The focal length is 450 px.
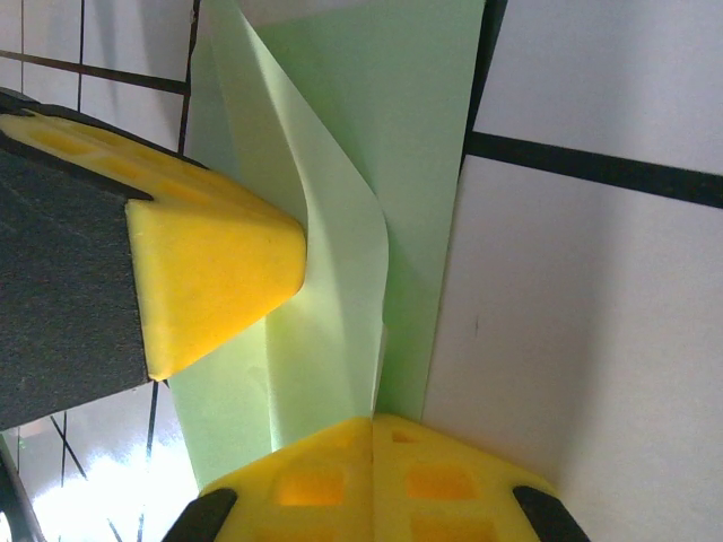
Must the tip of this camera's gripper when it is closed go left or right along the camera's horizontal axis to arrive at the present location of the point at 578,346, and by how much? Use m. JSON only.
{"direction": "right", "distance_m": 0.031}

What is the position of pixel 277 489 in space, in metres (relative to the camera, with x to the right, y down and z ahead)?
(-0.013, 0.033, 0.068)

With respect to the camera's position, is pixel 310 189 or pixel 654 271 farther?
pixel 310 189

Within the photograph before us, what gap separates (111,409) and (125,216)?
0.163 metres

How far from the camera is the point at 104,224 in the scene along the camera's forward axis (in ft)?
0.241

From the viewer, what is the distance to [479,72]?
75mm

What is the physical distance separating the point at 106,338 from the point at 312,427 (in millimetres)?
51

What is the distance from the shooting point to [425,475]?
0.231 feet

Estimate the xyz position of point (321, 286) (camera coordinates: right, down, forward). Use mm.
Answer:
(-9, 2, 102)

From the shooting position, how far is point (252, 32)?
0.110 metres

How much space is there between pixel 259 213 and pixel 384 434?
0.168ft

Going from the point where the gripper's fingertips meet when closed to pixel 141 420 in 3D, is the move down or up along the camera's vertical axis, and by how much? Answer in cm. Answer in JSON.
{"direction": "down", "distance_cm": 2.4}

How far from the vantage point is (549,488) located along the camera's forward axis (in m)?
0.069

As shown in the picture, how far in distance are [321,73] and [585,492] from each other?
0.095 meters

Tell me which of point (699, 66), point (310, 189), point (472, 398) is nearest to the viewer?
point (699, 66)

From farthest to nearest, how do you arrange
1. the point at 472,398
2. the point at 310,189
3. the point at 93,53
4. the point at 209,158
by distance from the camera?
the point at 93,53 → the point at 209,158 → the point at 310,189 → the point at 472,398

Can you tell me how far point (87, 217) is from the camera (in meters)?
0.073

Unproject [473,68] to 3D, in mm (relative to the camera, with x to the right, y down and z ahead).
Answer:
(19, -35, 76)

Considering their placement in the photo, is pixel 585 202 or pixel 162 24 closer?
pixel 585 202

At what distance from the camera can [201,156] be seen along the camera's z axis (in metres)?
0.135

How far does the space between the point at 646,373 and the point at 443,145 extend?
0.159 ft

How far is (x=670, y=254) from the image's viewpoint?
5.9cm

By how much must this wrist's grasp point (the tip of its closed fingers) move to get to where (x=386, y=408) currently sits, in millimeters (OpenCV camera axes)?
(3, -7, 0)

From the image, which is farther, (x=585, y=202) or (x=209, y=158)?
(x=209, y=158)

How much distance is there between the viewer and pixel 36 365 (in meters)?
0.079

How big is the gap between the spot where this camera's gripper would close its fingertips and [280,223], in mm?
50

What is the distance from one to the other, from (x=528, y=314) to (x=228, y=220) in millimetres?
57
